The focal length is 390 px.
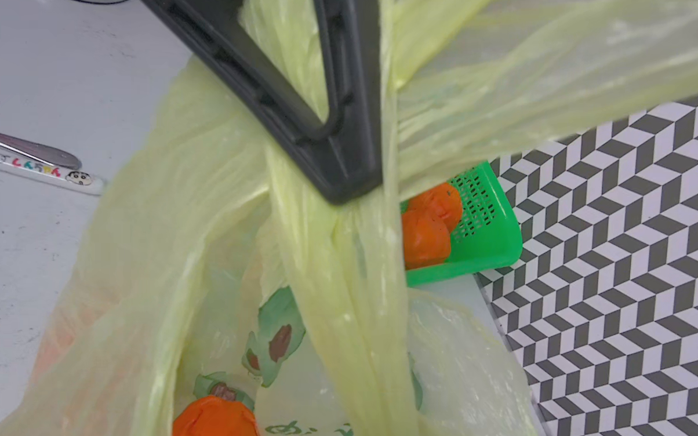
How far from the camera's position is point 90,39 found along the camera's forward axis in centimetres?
42.5

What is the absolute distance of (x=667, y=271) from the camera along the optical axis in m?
0.43

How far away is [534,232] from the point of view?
53.9 centimetres

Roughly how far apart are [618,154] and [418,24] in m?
0.49

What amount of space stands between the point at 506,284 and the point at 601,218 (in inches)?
5.78

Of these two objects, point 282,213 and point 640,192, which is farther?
point 640,192

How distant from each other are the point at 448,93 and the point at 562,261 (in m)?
0.50

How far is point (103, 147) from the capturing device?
14.57 inches

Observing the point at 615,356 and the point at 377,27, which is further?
the point at 615,356

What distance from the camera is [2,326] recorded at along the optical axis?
0.850ft

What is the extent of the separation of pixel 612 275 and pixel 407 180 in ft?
1.60

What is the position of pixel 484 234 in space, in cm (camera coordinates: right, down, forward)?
(19.6, 2.5, 56.2)

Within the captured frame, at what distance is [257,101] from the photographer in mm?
96

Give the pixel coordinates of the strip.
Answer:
[362,324]

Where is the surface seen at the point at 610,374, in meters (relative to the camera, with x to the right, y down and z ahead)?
(0.312, 0.176, 0.456)

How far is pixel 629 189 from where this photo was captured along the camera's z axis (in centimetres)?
46.0

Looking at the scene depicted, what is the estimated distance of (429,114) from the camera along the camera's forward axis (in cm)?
8.5

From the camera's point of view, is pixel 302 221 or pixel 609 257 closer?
pixel 302 221
